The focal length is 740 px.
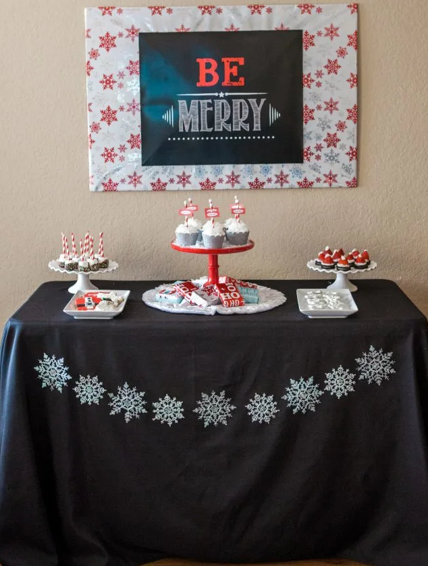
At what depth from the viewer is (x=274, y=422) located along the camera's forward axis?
221 centimetres

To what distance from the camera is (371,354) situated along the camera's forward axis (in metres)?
2.17

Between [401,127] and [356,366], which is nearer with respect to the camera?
[356,366]

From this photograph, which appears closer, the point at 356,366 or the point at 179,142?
the point at 356,366

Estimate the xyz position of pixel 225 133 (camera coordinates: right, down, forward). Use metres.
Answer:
(0.04, -0.52, 2.58)

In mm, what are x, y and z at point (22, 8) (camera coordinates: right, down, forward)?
(-653, -938, 2523)

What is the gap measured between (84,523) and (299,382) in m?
0.81

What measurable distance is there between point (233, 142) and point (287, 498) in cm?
121

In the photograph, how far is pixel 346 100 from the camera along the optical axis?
254 centimetres

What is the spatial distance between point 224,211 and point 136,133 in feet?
1.35

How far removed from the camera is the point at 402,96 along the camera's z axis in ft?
8.36

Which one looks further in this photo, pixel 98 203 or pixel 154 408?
pixel 98 203

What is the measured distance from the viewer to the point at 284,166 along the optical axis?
2.60 m

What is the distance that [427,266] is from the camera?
267cm

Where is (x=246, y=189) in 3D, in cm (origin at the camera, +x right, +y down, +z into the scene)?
(11, -33, 262)

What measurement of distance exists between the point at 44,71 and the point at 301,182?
97 cm

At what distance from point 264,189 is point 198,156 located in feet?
0.87

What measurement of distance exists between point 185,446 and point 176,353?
11.8 inches

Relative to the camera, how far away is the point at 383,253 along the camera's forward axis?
266cm

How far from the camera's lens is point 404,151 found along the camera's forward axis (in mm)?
2586

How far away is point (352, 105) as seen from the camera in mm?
2550
